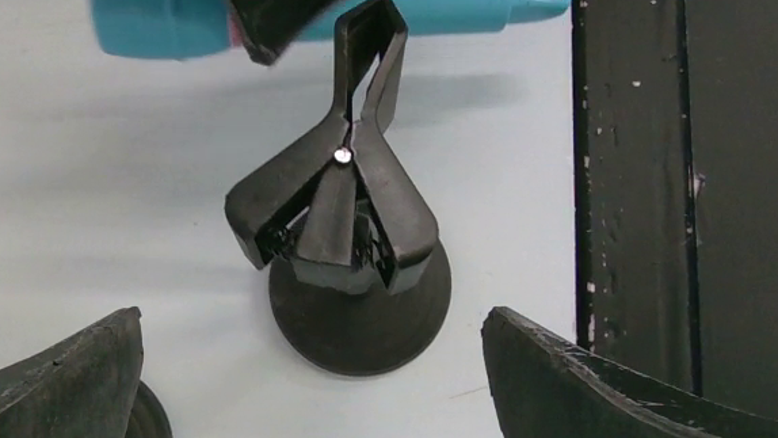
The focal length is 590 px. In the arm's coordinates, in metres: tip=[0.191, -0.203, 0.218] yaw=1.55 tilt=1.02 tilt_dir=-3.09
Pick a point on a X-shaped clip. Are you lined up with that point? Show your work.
X-shaped clip: at (327, 210)
Going straight down, the gripper lands at: (355, 332)
Offset right in the image: about 0.005 m (measured in the arm's xy plane; from this camera angle, the point appears left of the landing spot)
Offset up in the image: about 0.027 m
Image right, in the arm's axes = (cos(yaw), sin(yaw)) = (cos(1.55), sin(1.55)) = (0.021, 1.000)
Image up, in the arm's axes = (-sin(yaw), cos(yaw)) = (-1.000, 0.021)
Move = offset right * image right + offset up * image up = 0.005 * (0.021, 1.000) + 0.027 * (-1.000, 0.021) = (-0.027, 0.006) m
Goal = tip + move = (0.191, -0.203) + (-0.027, 0.006) = (0.164, -0.197) m
Length of the move = sqrt((-0.027)^2 + 0.006^2) = 0.028 m
Lined up (within 0.02 m)? 0.028 >= 0.02, so no
